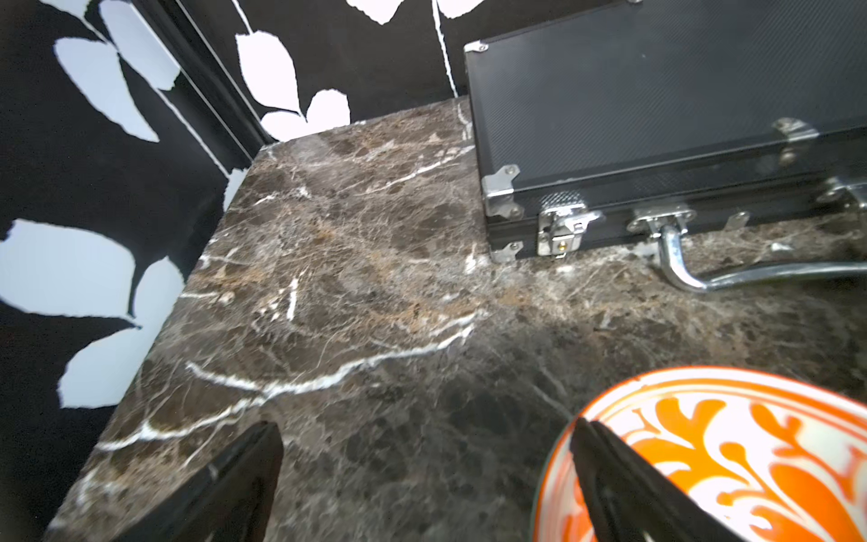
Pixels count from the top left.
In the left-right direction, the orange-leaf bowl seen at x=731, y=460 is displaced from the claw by 0.103 m right.
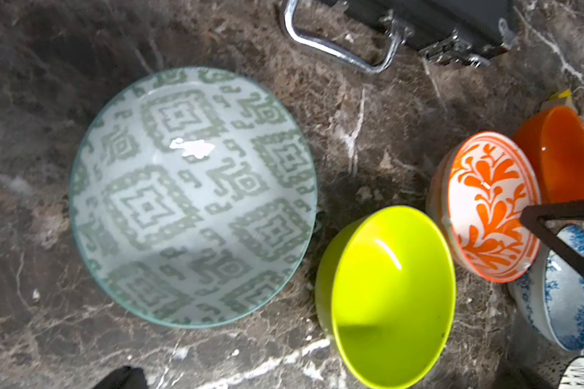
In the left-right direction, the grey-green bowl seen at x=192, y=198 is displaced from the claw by 0.075 m left.
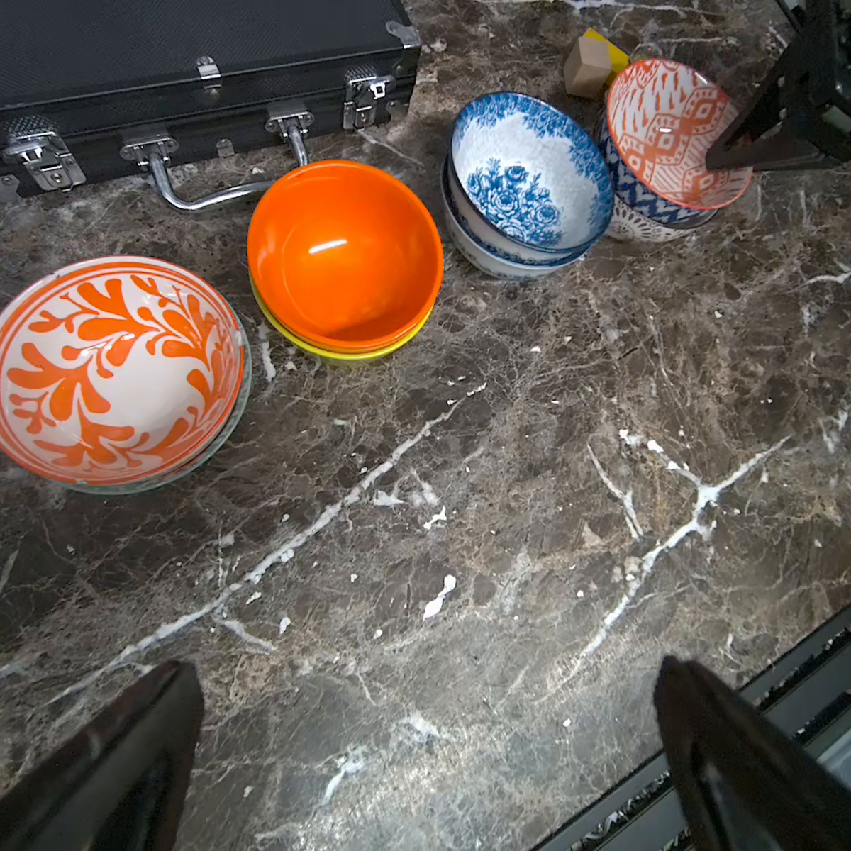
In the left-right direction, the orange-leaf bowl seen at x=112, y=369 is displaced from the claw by 0.175 m left.
